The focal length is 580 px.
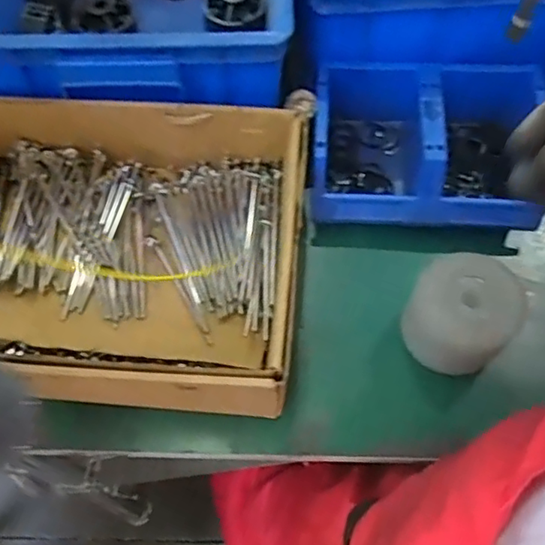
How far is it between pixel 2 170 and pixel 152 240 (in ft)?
0.617

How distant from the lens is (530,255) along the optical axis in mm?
586

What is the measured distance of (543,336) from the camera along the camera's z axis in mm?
543

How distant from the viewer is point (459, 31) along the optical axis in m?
0.574

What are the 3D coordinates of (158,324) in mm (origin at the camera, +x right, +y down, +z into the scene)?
(-97, 45, 488)

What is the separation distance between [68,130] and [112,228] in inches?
4.69

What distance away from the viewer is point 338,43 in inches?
22.74

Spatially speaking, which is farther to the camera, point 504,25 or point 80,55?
point 504,25

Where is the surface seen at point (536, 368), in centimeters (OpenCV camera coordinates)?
(22.9, 8.5, 52.1)

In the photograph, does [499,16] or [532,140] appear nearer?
[532,140]

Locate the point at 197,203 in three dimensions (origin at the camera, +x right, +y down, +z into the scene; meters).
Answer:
(-0.073, -0.066, 0.567)

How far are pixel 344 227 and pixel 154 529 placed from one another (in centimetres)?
82.7

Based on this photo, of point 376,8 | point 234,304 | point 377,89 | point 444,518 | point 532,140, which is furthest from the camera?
point 377,89

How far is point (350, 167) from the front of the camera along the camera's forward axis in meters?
0.630

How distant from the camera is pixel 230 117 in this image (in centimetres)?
55.0

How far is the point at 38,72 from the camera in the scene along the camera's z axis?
52.8 cm

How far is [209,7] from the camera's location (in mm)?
681

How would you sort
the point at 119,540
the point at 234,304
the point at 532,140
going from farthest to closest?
the point at 119,540, the point at 234,304, the point at 532,140

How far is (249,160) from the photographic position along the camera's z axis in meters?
0.584

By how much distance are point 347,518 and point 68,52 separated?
471 mm

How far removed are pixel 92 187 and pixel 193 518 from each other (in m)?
0.810

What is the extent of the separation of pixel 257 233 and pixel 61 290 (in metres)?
0.185

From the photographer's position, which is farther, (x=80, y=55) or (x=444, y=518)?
(x=80, y=55)
